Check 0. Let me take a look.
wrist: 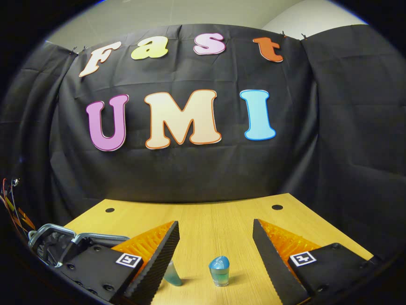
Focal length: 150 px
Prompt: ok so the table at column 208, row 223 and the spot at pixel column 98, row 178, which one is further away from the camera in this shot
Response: The spot at pixel column 98, row 178

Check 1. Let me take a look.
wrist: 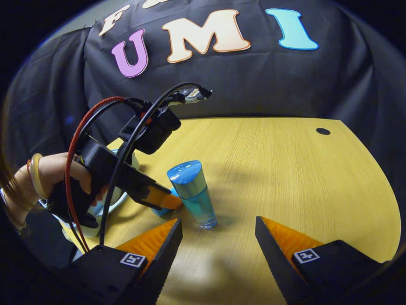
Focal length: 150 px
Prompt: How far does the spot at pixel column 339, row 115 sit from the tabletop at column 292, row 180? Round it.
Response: 55 centimeters

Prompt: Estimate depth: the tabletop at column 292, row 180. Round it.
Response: 28 centimeters

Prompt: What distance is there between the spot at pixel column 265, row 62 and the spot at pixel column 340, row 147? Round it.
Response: 46 centimeters

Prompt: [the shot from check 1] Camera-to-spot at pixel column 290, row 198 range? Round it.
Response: 24 centimeters

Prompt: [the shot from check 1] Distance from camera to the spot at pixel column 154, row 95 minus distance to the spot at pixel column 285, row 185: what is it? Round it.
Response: 44 centimeters

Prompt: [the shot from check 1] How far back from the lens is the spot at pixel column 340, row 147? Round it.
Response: 32 centimeters

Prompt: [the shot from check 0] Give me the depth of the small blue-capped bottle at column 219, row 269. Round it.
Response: 21 centimeters

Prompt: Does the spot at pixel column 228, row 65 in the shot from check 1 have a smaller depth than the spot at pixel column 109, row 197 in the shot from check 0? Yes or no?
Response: Yes

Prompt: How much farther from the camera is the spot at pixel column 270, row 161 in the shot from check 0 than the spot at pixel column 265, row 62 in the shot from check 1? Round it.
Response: 28 centimeters

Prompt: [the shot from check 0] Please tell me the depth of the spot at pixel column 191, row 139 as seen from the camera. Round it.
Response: 73 centimeters

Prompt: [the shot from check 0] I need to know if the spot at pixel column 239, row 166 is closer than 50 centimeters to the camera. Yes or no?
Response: No

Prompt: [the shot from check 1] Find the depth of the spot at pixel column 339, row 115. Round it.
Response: 47 centimeters

